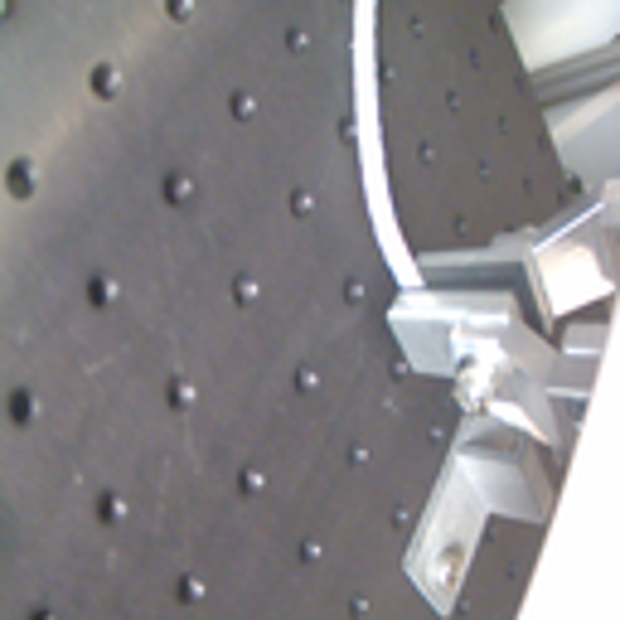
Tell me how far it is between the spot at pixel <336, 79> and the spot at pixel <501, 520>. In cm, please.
approx 14.3 cm
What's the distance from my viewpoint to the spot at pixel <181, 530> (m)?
About 0.114 m.
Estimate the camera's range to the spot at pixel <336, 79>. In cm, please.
Depth: 14.6 cm.
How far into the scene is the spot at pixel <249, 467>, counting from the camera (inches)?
Roughly 5.0 in from the viewpoint.
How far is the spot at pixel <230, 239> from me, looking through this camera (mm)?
124 mm or so.
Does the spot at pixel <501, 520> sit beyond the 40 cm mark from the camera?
nope
